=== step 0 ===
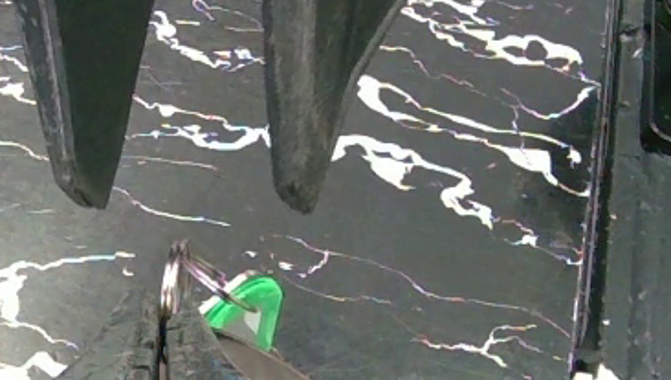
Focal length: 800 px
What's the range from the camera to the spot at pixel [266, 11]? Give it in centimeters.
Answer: Looks like 13.1cm.
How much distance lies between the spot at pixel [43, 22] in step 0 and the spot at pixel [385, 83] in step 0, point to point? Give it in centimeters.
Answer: Roughly 25.0cm.
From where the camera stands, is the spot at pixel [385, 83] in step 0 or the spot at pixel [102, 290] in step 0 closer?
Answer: Should be the spot at pixel [102, 290] in step 0.
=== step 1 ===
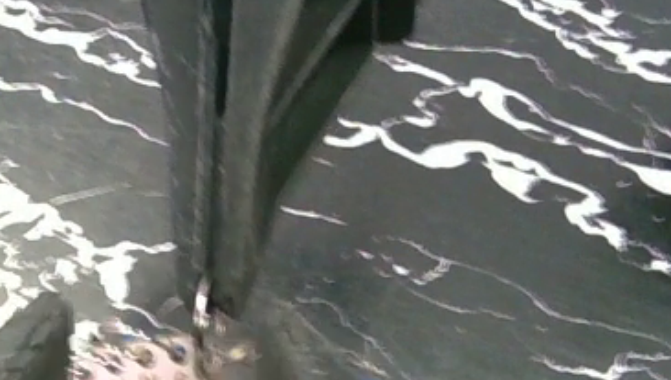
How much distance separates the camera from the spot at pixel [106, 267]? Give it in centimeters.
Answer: Roughly 26.6cm.
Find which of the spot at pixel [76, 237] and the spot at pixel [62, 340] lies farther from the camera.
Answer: the spot at pixel [76, 237]
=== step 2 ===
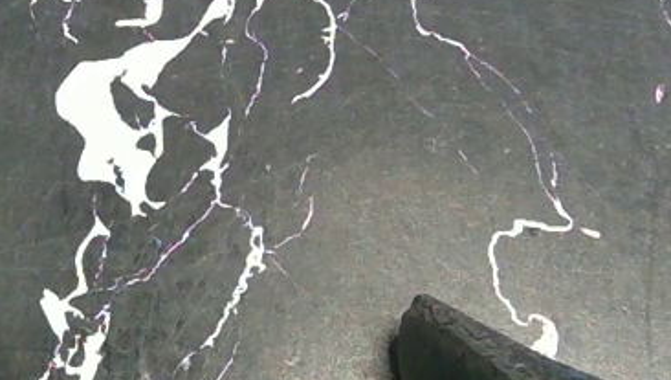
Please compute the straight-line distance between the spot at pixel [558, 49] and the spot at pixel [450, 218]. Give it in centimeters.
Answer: It comes to 4.9cm.
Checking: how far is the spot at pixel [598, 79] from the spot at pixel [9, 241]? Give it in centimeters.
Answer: Best guess: 13.1cm.
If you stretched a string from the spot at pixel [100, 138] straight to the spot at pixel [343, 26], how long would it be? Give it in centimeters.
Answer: 6.1cm
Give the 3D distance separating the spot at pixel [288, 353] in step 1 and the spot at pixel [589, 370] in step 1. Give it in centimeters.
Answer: 19.5cm or so.
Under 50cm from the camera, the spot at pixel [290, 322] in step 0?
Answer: Yes
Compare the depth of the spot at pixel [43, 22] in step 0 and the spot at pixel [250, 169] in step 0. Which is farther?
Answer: It would be the spot at pixel [250, 169] in step 0.
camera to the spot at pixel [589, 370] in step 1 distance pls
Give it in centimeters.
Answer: Estimated at 27.9cm.
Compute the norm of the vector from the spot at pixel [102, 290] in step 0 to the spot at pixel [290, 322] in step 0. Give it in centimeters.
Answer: It comes to 6.8cm.
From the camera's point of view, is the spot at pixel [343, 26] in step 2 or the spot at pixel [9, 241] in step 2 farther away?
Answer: My answer is the spot at pixel [343, 26] in step 2.
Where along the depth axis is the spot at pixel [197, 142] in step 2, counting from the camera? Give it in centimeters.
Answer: 17.1cm or so.
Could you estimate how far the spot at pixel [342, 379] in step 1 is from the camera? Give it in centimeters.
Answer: It's 10.1cm away.
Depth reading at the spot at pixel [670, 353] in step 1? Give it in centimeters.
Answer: It's 28.9cm away.
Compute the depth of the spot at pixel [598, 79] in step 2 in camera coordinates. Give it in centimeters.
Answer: 18.6cm.
